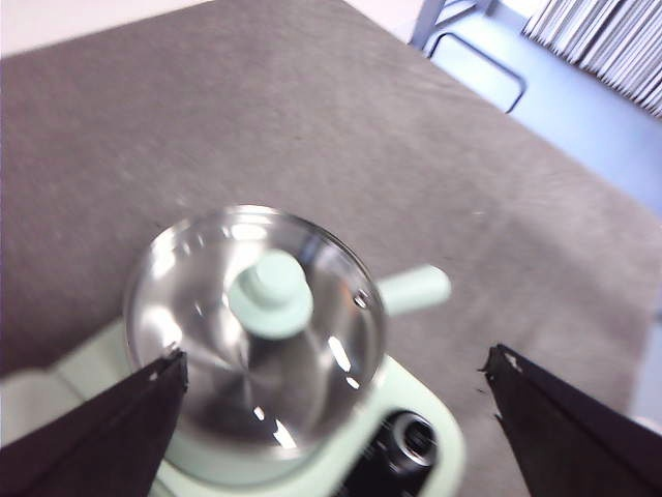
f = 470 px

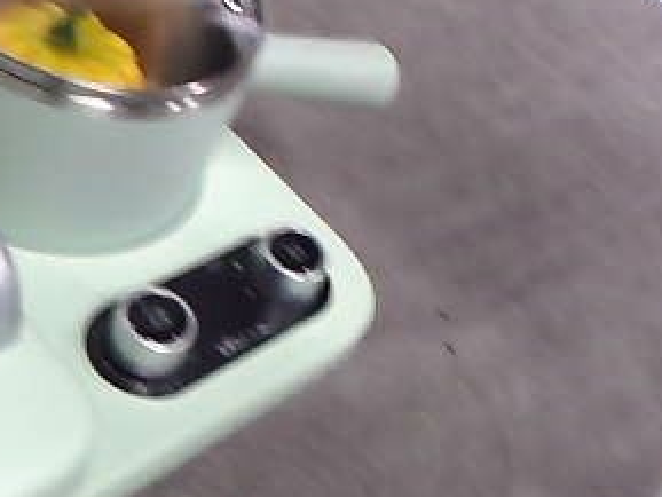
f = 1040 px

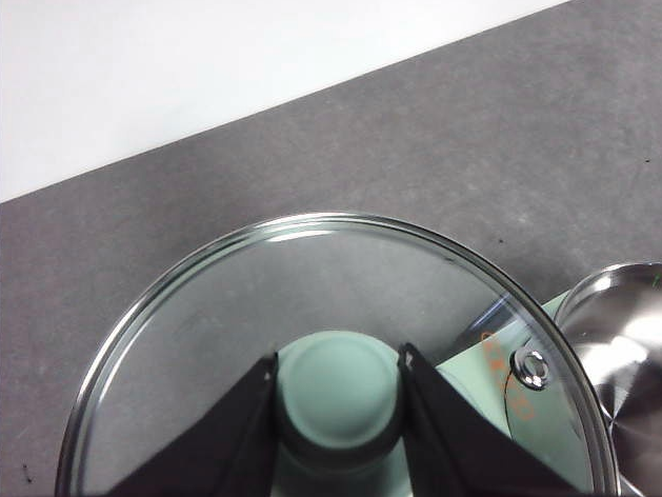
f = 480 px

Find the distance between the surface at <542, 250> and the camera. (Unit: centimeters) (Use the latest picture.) I'd estimate 48.0cm.
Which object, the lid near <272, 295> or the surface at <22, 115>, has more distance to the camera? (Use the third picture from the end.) The surface at <22, 115>, it's more distant.
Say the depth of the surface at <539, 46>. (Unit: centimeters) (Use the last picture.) It's roughly 66.0cm from the lens.
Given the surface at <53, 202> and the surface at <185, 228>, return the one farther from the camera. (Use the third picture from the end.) The farther one is the surface at <53, 202>.
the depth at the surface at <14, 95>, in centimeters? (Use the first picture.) It's about 51.5cm away.
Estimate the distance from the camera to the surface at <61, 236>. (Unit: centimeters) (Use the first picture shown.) Maybe 43.4cm.
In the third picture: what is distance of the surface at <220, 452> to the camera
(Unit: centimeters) Roughly 7.7cm.
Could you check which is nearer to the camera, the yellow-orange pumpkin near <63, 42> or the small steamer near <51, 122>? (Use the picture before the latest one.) The small steamer, by the look of it.
